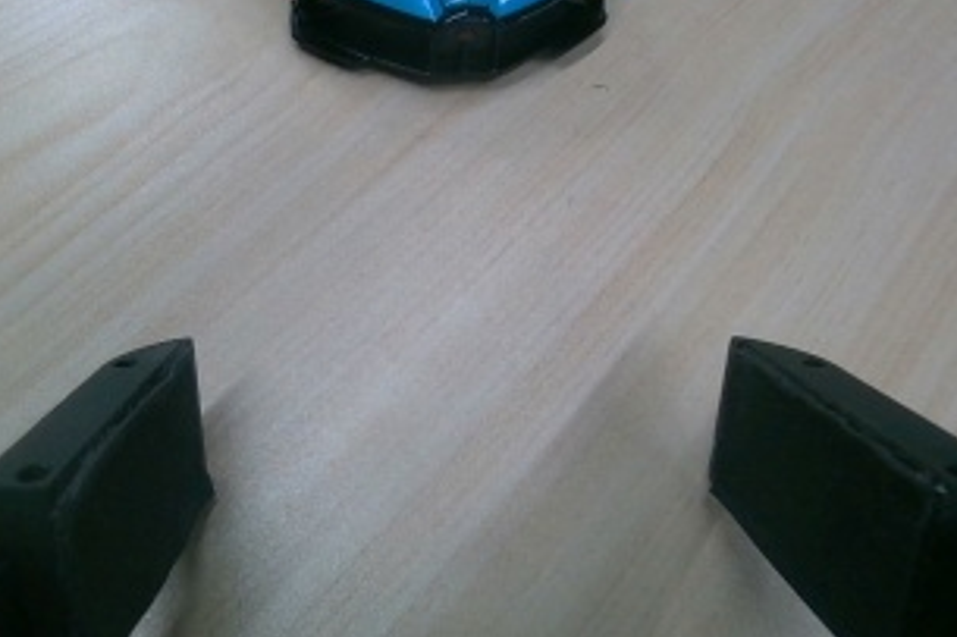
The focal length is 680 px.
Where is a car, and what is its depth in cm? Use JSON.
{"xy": [434, 20], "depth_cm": 13.0}
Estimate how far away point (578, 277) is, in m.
0.12
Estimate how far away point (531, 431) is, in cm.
11.1
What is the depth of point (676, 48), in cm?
15.2
